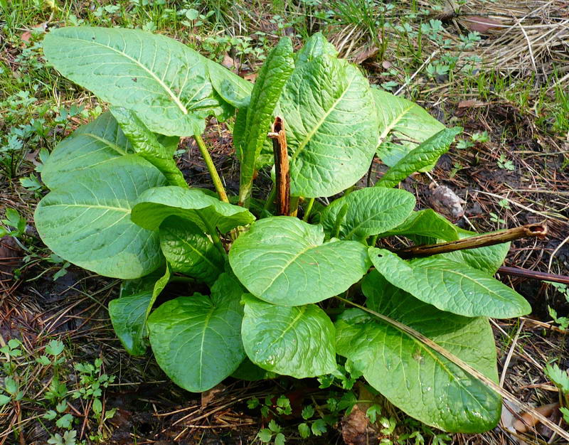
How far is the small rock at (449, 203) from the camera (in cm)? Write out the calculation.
Edges: (429, 190), (464, 214)
Physical size ≈ 6.1 cm
Size in the image = √((464 − 429)² + (214 − 190)²) = 42 px
Focal length ≈ 650 px
Depth = focal length × physical size ÷ size in the image = 650 × 6.1 ÷ 42 = 94.4 cm
